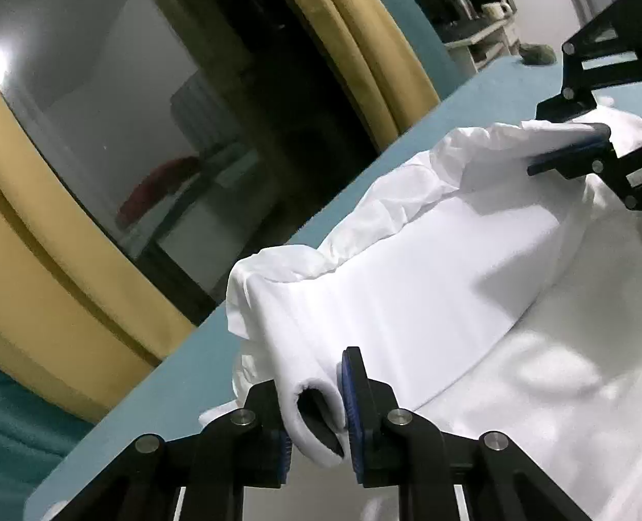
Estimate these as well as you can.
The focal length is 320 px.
Is a large white garment in the frame? yes
